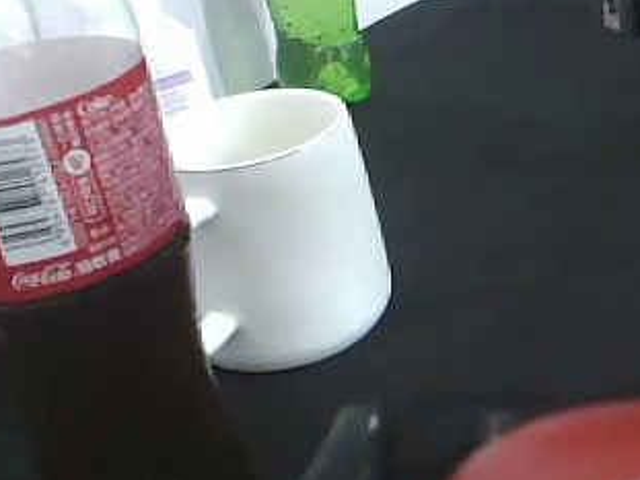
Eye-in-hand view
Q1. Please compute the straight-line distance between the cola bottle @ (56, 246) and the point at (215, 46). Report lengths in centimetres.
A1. 44cm

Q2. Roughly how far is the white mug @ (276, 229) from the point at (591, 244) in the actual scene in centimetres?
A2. 14cm

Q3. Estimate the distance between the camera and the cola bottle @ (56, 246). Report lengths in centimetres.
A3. 23cm

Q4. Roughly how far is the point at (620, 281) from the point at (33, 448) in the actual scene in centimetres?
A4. 23cm

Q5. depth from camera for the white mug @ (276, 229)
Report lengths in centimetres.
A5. 35cm

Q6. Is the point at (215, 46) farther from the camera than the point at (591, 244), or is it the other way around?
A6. the point at (215, 46)

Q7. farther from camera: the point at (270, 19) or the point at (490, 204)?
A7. the point at (270, 19)

